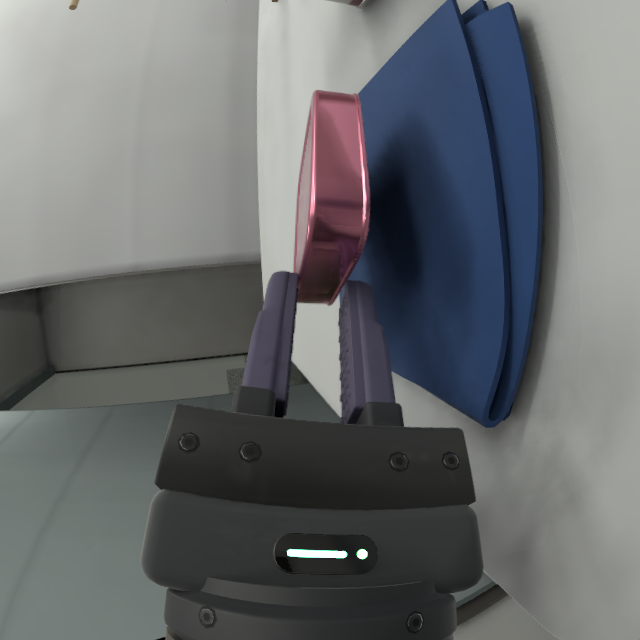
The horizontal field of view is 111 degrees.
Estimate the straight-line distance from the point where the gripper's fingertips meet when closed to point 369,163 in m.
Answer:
0.084

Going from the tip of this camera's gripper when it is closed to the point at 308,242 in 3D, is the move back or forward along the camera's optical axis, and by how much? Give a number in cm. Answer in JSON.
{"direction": "back", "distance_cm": 3.2}

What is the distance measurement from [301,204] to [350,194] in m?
0.052

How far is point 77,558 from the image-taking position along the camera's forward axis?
1.786 ft

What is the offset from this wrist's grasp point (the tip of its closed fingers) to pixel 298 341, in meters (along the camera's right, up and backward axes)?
(-0.027, -0.038, -0.280)

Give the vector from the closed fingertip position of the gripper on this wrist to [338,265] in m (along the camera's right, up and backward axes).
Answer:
(0.006, 0.007, 0.020)

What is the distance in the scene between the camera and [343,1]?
0.144 m

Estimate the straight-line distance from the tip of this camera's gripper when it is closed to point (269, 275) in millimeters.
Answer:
462

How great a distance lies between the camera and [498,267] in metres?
0.090

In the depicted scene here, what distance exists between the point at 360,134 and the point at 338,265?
0.047 meters

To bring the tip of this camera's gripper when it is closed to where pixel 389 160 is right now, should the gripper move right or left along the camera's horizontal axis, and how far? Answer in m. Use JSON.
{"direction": "right", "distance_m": 0.033}

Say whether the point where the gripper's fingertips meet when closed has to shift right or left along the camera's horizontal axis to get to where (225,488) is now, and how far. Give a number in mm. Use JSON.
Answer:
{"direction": "left", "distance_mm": 18}

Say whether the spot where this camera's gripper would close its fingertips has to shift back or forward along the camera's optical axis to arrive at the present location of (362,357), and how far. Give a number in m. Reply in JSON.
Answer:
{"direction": "back", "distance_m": 0.031}

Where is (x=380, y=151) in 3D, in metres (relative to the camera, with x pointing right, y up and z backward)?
(0.030, 0.084, -0.149)

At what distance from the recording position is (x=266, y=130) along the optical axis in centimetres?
50.9

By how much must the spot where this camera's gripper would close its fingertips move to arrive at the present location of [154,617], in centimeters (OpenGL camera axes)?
(-35.3, -64.6, -30.8)

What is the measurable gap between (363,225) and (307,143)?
2.60 inches

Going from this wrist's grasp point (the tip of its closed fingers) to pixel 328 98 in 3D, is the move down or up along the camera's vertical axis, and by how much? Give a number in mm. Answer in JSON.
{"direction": "up", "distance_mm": 72}

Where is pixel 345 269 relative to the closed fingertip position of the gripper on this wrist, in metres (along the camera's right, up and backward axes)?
(0.009, 0.006, 0.017)

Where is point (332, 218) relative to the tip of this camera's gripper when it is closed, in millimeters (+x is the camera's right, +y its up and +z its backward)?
(4, 18, 37)
